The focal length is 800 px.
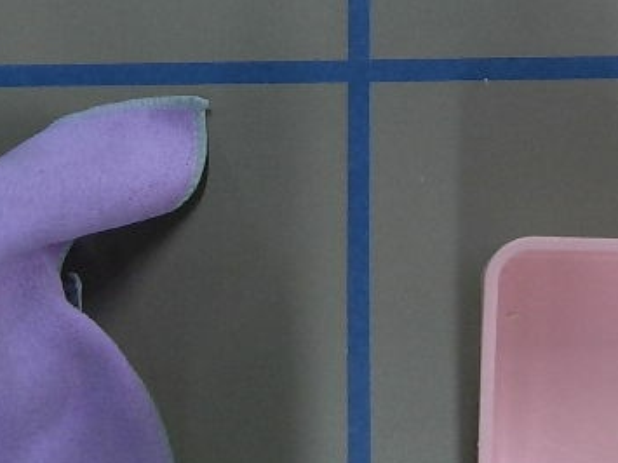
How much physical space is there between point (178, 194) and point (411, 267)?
10.7 centimetres

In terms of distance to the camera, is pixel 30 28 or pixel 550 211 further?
pixel 30 28

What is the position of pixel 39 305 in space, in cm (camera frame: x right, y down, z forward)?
(-11.0, 3.0, 33.9)

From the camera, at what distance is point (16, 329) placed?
0.333 m

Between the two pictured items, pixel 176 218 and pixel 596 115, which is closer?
pixel 596 115

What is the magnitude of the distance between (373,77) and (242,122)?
2.46 inches

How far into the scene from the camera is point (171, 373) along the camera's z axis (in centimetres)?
37.1

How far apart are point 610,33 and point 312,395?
20.8 centimetres

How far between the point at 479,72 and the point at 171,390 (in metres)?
0.199

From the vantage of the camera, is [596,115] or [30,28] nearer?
[596,115]

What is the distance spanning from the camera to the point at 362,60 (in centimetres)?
35.7

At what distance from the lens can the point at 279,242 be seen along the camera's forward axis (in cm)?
36.4

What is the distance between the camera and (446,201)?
355 millimetres

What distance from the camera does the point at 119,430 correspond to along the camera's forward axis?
36.1 cm

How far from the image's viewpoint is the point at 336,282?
36.1 cm

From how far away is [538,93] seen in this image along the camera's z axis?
0.349 m

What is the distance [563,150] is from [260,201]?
137 millimetres

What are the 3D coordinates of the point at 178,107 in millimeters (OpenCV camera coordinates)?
(-59, -56, 365)

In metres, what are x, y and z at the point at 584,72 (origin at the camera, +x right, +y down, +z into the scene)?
(0.122, -0.070, 0.347)

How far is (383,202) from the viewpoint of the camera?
35.8 cm

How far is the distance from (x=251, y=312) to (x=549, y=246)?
0.158m
